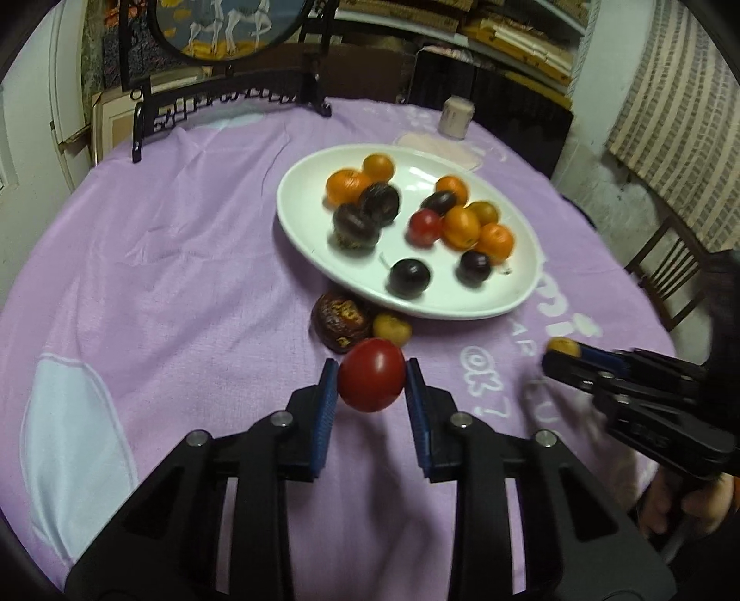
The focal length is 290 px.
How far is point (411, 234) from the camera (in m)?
0.245
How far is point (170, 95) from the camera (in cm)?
31.5
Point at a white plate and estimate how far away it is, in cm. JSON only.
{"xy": [304, 217], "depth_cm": 23.7}
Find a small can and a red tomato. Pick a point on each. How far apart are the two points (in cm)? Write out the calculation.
Small can: pixel (458, 111), depth ~ 48.3 cm
Red tomato: pixel (373, 370), depth ~ 11.0 cm
Gap in the image plane ~ 44.7 cm
Depth gap = 48.3 - 11.0 = 37.3 cm
Total distance = sqrt(gap in the image plane**2 + depth gap**2) = sqrt(44.7**2 + 37.3**2) = 58.2 cm
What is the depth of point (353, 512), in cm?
11.6
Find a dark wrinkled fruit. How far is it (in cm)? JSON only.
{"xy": [381, 199], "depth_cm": 23.7}
